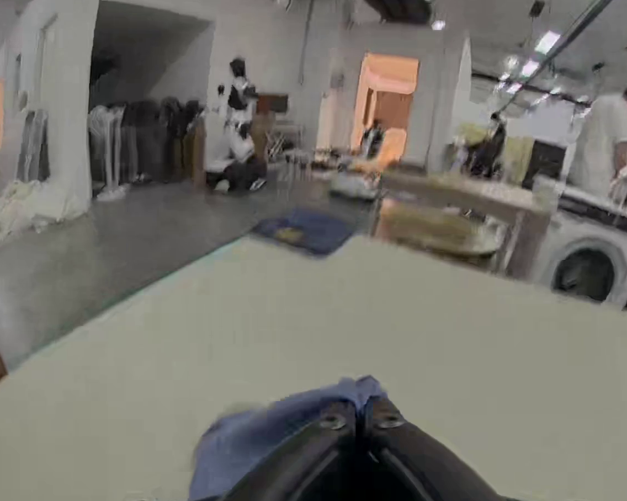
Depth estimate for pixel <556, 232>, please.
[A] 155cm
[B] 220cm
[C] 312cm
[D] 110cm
D
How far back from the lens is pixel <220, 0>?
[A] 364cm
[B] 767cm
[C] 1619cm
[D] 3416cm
A
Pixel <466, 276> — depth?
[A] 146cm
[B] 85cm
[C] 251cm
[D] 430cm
B
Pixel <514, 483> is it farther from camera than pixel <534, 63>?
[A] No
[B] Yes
A
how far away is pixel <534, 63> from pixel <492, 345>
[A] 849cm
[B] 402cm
A
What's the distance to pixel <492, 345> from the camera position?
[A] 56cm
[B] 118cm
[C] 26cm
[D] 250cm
A
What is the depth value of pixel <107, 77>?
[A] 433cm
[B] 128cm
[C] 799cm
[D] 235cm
A
